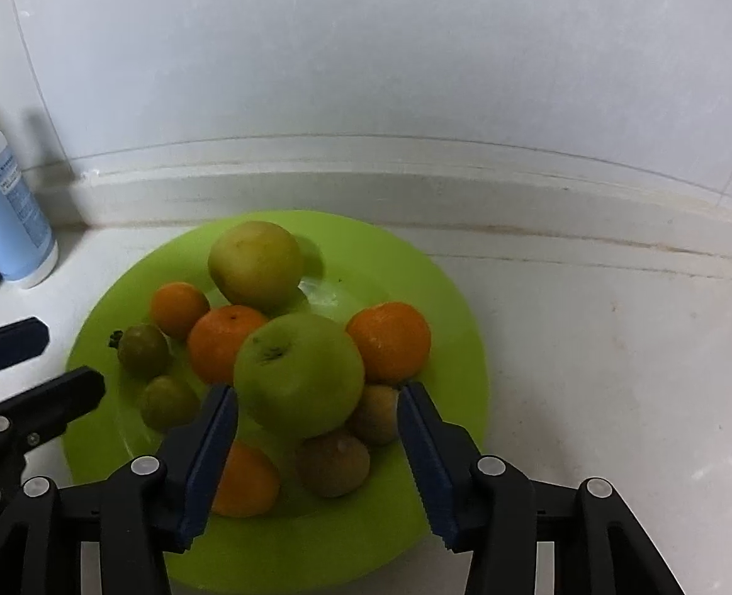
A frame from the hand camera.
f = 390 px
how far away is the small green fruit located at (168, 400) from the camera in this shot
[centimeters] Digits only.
14.9

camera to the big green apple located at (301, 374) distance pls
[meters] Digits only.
0.130

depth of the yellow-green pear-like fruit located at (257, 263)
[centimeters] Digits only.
18.2

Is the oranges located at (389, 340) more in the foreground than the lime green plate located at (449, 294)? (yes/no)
yes

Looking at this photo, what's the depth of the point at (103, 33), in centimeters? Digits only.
16.2

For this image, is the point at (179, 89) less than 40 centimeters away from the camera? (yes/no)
yes

